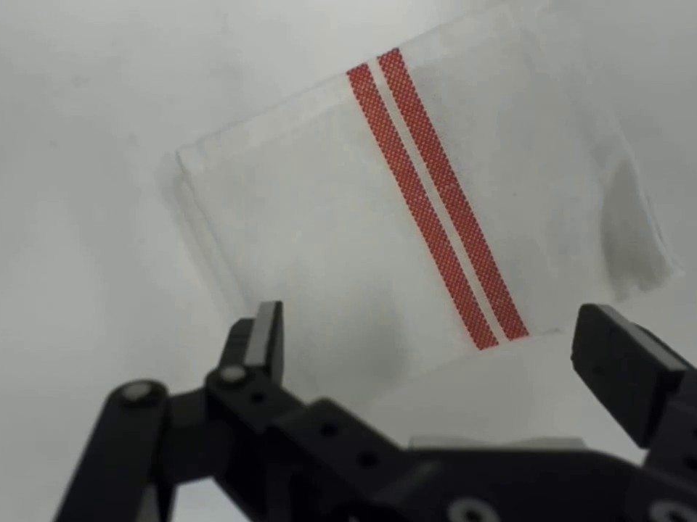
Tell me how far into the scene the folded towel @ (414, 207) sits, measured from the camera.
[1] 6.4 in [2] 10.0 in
2
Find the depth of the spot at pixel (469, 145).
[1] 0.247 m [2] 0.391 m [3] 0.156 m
1
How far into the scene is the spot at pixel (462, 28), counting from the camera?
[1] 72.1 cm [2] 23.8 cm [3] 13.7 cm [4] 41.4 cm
2
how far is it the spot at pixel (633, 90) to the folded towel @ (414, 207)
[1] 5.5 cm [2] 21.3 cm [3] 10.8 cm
3
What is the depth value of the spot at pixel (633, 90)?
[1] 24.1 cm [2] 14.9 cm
1
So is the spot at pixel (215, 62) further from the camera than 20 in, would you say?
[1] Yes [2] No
2
